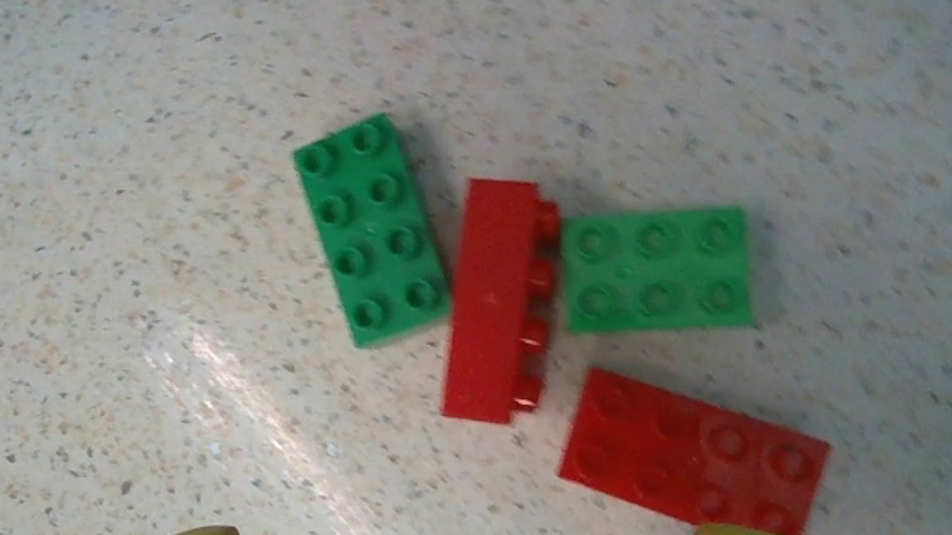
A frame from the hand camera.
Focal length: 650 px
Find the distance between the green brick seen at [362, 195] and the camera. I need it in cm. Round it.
~19 centimetres.

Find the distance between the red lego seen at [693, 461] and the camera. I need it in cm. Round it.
~17 centimetres.

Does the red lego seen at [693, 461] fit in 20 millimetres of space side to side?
No.

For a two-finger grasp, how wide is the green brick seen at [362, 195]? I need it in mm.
~31 millimetres.

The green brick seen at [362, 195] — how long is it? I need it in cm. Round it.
~6 centimetres.

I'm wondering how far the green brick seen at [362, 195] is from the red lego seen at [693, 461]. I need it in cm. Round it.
~12 centimetres.

